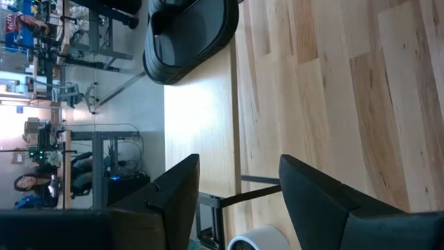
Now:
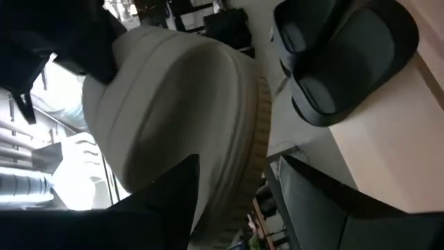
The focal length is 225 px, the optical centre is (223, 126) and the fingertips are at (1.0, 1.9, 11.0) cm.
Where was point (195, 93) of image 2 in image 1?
out of view
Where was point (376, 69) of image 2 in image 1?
[209, 37]
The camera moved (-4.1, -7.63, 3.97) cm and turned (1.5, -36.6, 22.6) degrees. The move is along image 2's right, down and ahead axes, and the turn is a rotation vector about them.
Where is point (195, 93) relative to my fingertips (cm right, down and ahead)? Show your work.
Same point in image 1: out of view, so can't triangulate
Depth by eye ≈ 13.4 cm
Right of the camera = (x - centre x) × depth / focal length = (195 - 223) × 13.4 / 225 = -1.7 cm
Down from the camera = (y - centre y) × depth / focal length = (93 - 126) × 13.4 / 225 = -2.0 cm
From the fingertips = (right, down, depth) - fingertips = (-1.7, -2.0, 13.4) - (1.0, 1.9, 11.0) = (-2.7, -3.9, 2.4) cm
Would the fingertips close on that exact spot? no
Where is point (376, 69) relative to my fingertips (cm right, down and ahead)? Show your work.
Same point in image 1: (209, 37)
Lens distortion: small
With the camera's turn undone = (209, 37) rotated by (-1.5, 36.6, -22.6) degrees = (324, 16)
Shift in y = 16 - 69 = -53 px
Pixels from centre = 16 - 126 = -110 px
Depth = (focal length × move down - pixels from centre × move ahead) / shift = (225 × (-7.63) - (-110) × 3.97) / (-53) = (-1716.75 - (-436.7)) / (-53) = -1280.05 / (-53) = 24.2 cm
Right of the camera ≈ 16.7 cm
Down from the camera ≈ -6.3 cm
From the fingertips = (right, down, depth) - fingertips = (16.7, -6.3, 24.2) - (1.0, 1.9, 11.0) = (15.7, -8.2, 13.2) cm
Would the fingertips close on that exact spot? no
